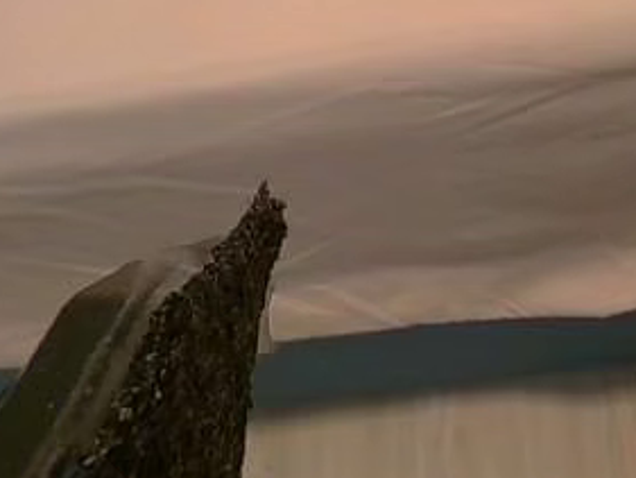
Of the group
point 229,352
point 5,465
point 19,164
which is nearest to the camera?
point 5,465

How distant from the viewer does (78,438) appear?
6.9cm

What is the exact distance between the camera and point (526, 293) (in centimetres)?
59.0

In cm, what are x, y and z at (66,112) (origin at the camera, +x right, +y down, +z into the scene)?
(-13.3, -6.9, 51.3)

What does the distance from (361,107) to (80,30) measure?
173mm

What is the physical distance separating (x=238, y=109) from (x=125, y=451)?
1.426 feet

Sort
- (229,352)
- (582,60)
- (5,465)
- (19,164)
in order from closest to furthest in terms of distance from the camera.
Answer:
(5,465)
(229,352)
(582,60)
(19,164)

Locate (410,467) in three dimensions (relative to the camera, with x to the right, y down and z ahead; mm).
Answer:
(82, 199, 811)

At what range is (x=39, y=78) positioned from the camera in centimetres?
52.8

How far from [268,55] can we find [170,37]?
2.44 inches

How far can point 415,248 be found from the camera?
0.563 metres

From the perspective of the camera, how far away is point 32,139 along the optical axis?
0.526 m

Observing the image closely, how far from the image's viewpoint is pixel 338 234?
1.837ft

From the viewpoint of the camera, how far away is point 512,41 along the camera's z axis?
45.3 cm

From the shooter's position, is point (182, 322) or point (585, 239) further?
point (585, 239)

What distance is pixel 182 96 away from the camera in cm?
49.8

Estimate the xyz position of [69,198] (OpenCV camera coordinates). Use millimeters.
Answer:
(-141, -24, 553)

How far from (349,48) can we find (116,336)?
414 millimetres

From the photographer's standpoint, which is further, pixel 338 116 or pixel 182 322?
pixel 338 116

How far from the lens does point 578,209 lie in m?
0.525

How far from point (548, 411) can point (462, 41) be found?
44.6 cm

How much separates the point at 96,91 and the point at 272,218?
1.383ft

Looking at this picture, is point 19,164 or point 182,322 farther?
point 19,164
